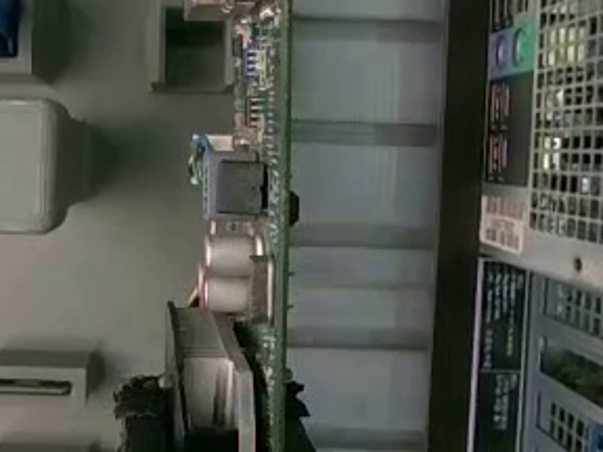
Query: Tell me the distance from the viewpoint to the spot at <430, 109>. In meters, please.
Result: I'd say 0.324 m.
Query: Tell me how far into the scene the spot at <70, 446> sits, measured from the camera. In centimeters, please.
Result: About 30.9 cm from the camera.
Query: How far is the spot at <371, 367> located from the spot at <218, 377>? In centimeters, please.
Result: Around 20.6 cm, point to point.
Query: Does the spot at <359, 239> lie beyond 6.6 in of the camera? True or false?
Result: True.
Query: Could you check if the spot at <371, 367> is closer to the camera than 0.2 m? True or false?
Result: False.
